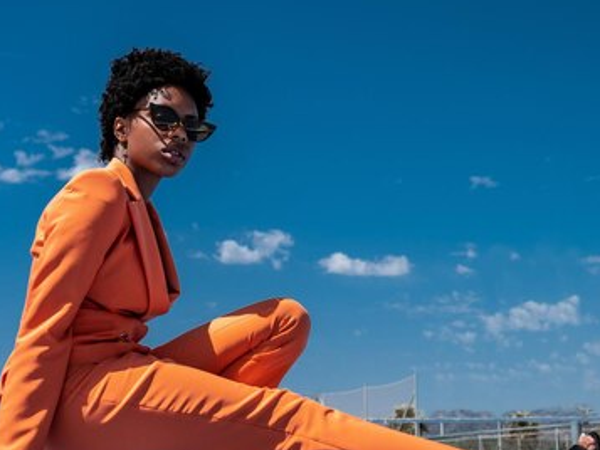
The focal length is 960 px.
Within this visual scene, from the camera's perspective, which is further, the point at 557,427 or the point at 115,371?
the point at 557,427

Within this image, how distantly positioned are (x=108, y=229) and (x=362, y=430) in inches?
40.2

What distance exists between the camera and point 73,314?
9.60 ft

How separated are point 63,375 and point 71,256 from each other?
0.37 meters

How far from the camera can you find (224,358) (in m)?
3.33

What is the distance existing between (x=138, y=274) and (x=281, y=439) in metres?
0.75

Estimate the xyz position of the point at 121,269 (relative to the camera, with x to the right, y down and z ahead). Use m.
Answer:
(-0.59, 0.15, 3.15)

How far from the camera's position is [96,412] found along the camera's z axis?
2.90 m

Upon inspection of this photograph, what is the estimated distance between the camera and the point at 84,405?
2904 mm

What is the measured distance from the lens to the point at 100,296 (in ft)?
10.1

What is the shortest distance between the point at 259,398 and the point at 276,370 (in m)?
0.48

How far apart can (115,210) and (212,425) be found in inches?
29.9

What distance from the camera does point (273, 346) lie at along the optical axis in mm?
3386

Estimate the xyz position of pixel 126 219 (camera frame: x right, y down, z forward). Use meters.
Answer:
(-0.58, -0.02, 3.17)

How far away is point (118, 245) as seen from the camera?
3143mm

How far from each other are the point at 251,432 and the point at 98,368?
1.71ft

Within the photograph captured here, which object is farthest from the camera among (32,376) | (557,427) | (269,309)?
(557,427)

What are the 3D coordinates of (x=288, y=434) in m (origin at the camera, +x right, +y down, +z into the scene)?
(-0.04, 0.64, 2.90)

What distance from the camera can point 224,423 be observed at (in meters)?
2.90

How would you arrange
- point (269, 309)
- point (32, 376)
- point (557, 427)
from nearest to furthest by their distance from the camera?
point (32, 376) < point (269, 309) < point (557, 427)

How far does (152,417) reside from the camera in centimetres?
290

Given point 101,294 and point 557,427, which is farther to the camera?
point 557,427

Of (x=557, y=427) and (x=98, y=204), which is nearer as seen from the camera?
(x=98, y=204)
